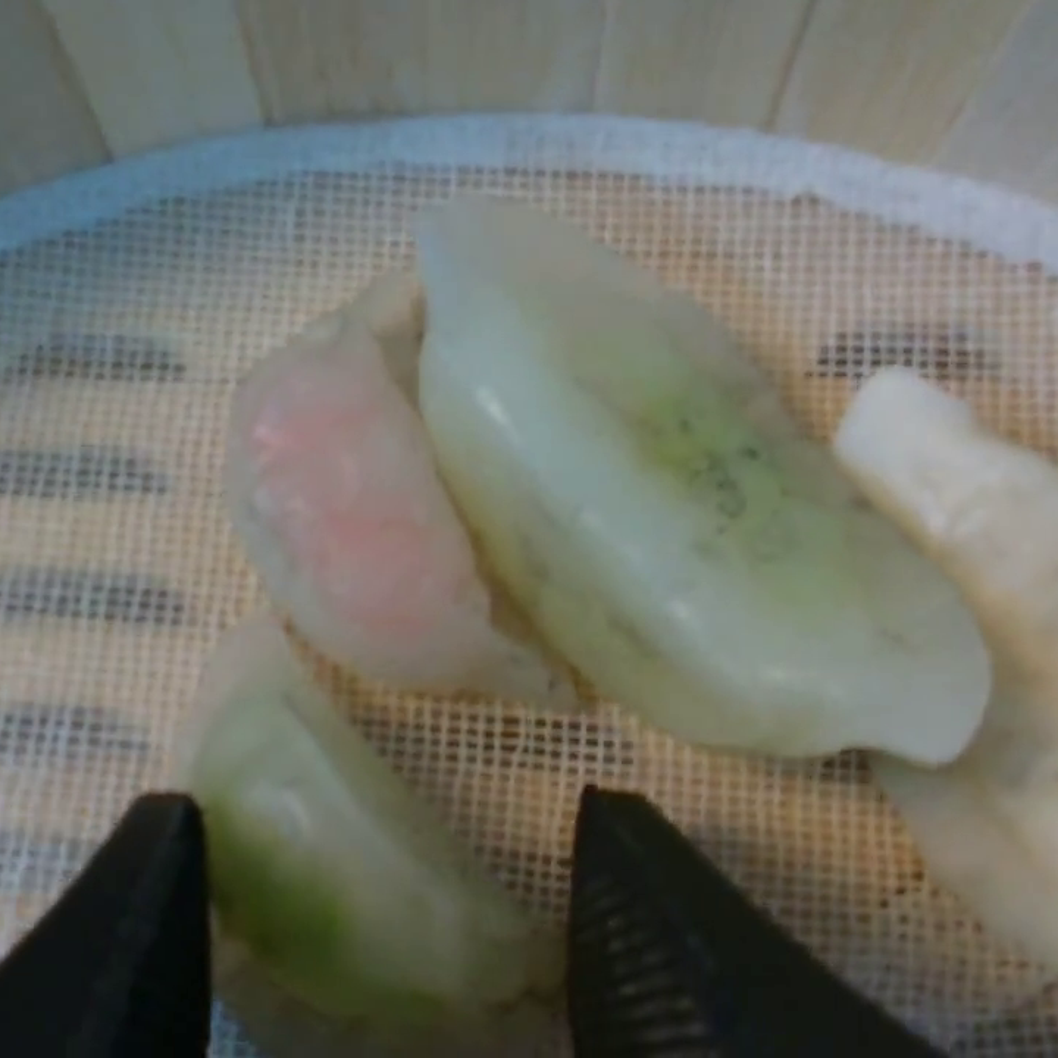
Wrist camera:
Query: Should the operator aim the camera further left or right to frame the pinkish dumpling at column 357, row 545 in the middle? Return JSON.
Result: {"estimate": "left"}
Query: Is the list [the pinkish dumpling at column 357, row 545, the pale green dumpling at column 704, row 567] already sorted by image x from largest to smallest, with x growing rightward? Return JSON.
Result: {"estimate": "no"}
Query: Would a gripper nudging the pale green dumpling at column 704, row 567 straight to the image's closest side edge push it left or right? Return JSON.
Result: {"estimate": "right"}
